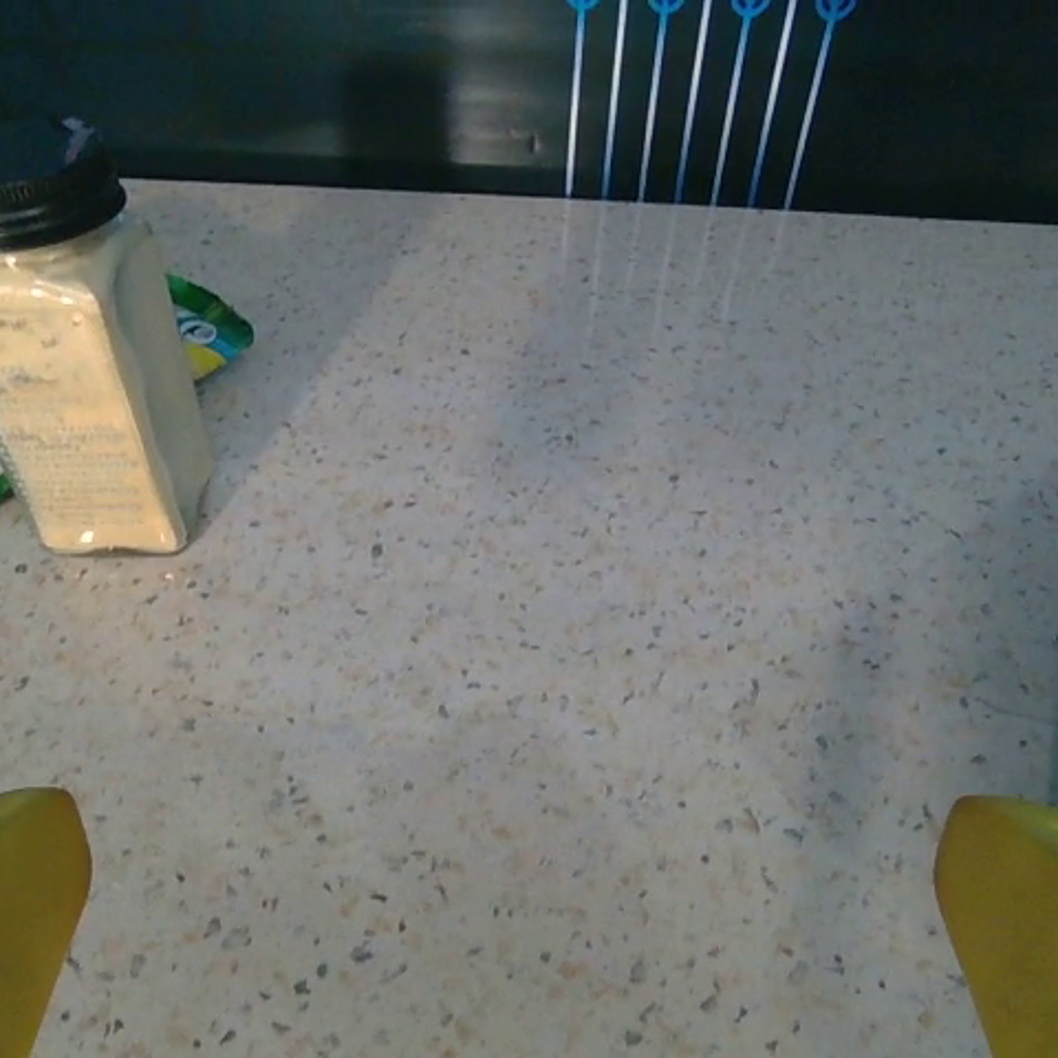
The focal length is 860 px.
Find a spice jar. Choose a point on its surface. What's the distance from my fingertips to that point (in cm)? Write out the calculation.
Where the fingertips would meet: at (507, 843), depth ≈ 9.3 cm
Spice jar: at (42, 285), depth ≈ 18.3 cm
Ahead = object depth - fingertip depth = 18.3 - 9.3 = 9.0 cm
Right of the fingertips ≈ -9.8 cm
Down from the fingertips ≈ -8.6 cm
Total distance = √(ahead² + right² + down²) = √(9.0² + (-9.8)² + (-8.6)²) = 15.8 cm
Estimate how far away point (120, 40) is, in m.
0.411
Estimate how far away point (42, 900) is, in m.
0.087
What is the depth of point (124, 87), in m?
0.425
